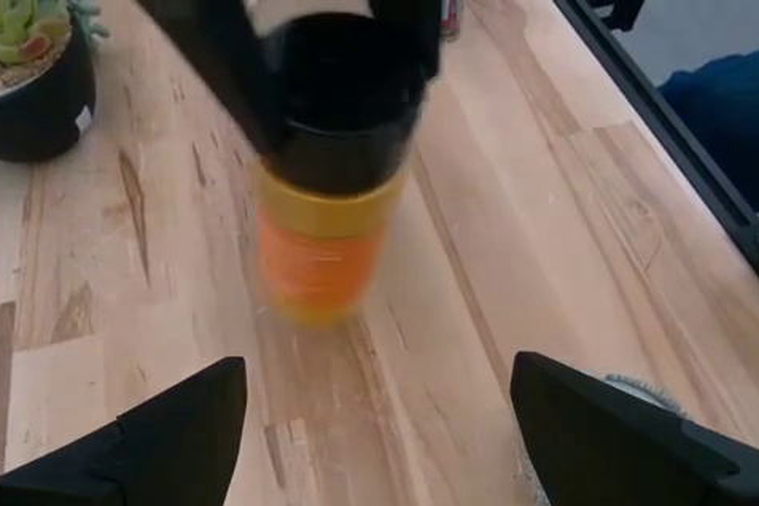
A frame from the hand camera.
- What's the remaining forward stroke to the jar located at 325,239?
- 5.4 centimeters or so.
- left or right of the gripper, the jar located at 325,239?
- My answer: left.
